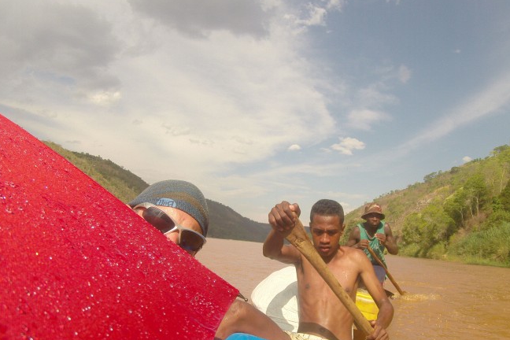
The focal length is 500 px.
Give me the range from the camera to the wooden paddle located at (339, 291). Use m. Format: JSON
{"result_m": 2.28}
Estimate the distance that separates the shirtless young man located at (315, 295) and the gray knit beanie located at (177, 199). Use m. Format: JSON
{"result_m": 1.28}
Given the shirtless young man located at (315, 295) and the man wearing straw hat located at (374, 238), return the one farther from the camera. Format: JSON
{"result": "man wearing straw hat"}
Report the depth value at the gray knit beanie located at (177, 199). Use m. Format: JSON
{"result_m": 1.58}
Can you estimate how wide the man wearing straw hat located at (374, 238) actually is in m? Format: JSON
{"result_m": 0.46}
